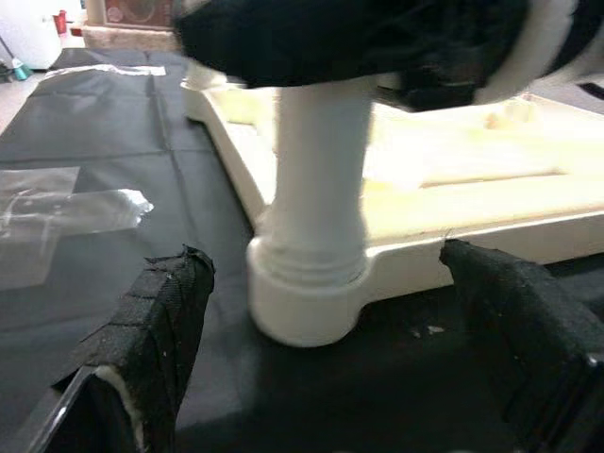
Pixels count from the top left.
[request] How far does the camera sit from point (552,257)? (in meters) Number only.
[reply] 0.230
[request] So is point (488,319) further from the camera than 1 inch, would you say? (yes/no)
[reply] Yes
